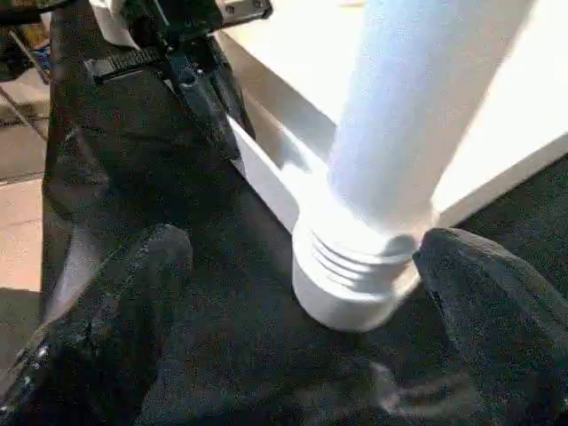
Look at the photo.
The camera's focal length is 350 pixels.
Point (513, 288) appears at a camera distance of 2.7 in.
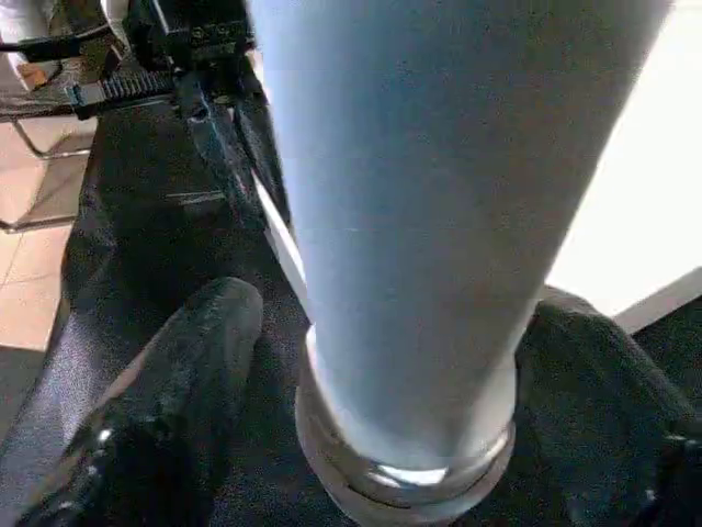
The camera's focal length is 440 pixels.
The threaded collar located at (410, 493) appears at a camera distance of 3.4 in.
